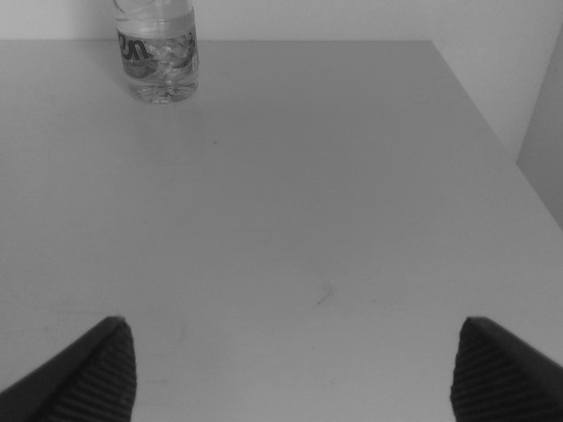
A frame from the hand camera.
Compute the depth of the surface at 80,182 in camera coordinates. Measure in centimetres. 37.6 centimetres.
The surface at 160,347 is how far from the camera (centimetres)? Maybe 26.4 centimetres.
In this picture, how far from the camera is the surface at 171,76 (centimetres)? About 45.9 centimetres from the camera.
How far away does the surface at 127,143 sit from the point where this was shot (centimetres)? 42.2 centimetres or so.
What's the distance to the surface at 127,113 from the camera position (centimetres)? 46.2 centimetres.
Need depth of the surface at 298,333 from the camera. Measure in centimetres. Around 27.6 centimetres.
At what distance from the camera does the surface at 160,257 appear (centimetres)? It's 31.7 centimetres away.
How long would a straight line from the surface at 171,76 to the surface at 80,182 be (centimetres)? Estimated: 13.6 centimetres.
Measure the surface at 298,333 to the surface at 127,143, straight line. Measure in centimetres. roughly 22.9 centimetres
